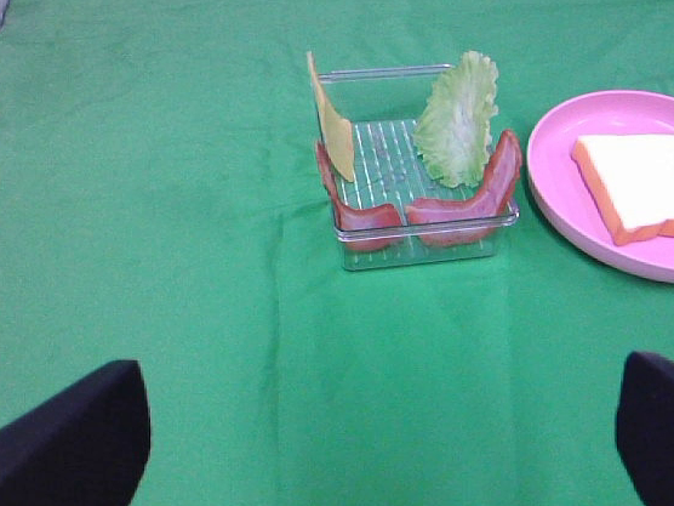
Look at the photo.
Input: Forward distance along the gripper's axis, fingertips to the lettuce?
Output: Approximately 39.0 centimeters.
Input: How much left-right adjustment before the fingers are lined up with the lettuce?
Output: Right: 6.4 centimeters.
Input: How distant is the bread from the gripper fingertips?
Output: Approximately 43.1 centimeters.
